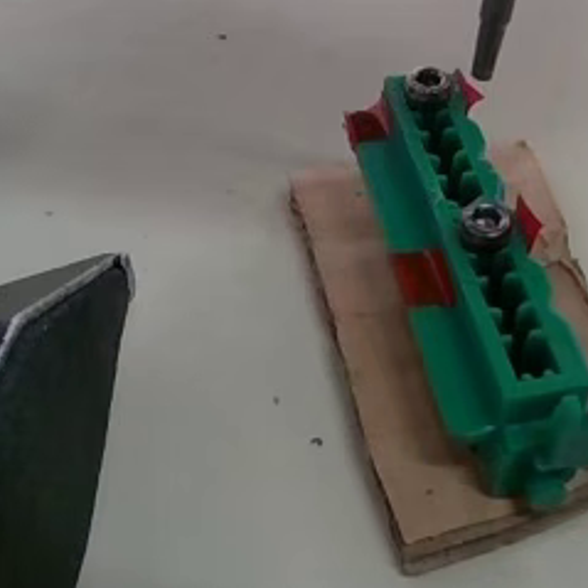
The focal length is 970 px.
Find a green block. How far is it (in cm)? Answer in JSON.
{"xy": [517, 394], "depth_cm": 8.4}
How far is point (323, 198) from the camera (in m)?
0.12
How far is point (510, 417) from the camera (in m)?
0.09
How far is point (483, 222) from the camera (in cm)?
9.5
